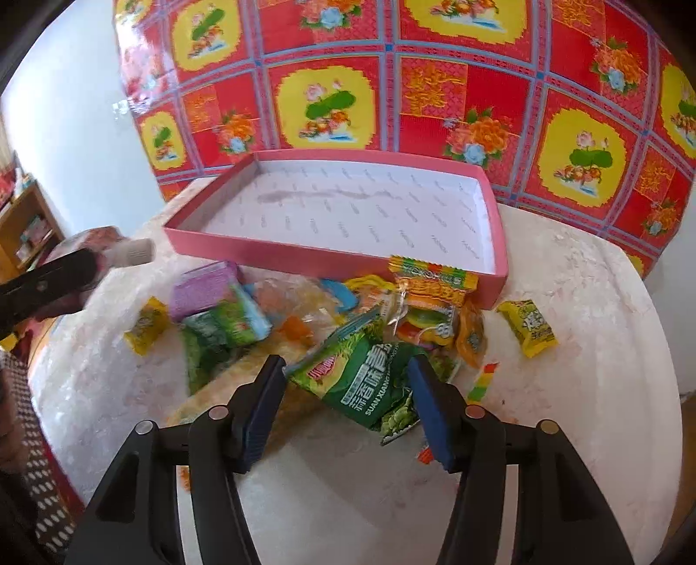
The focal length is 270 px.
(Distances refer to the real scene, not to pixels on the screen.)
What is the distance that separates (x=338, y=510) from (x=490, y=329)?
13.8 cm

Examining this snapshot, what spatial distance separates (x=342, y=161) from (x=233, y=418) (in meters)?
0.29

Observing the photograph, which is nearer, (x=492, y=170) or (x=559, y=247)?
(x=559, y=247)

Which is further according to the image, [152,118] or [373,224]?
[152,118]

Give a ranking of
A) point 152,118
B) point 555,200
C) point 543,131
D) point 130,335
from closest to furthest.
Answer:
point 130,335 → point 543,131 → point 555,200 → point 152,118

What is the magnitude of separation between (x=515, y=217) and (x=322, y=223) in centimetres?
20.1

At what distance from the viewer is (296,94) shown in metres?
0.24

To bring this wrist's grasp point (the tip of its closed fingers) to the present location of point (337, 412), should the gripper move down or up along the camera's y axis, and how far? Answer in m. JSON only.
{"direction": "down", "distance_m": 0.026}

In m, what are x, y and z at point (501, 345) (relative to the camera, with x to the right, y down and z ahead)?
(0.096, 0.034, 0.146)

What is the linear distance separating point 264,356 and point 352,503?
0.09m

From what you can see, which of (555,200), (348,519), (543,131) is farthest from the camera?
(555,200)

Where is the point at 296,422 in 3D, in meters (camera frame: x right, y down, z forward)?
(-0.026, 0.067, 0.124)

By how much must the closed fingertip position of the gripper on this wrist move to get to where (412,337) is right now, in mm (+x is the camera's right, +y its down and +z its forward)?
(32, -12, 6)

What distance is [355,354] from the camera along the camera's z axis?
104 millimetres

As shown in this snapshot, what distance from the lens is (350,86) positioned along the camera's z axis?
0.717 ft

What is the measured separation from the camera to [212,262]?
21.1 centimetres

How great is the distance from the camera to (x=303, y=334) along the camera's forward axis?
14.4 cm

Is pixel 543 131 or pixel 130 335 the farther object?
pixel 543 131

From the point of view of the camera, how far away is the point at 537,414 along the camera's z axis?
4.44 inches

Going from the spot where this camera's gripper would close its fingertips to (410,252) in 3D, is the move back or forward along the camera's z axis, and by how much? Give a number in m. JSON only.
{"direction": "forward", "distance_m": 0.072}

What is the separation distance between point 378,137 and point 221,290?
22.5 centimetres

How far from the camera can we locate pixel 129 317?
0.18 meters

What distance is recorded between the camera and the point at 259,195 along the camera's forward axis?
27.8cm

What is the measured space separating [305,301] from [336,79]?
0.24 meters

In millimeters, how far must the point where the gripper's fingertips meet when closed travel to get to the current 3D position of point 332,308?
38

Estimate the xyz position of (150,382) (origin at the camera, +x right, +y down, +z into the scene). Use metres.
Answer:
(-0.135, 0.063, 0.139)

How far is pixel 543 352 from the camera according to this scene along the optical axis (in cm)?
13.7
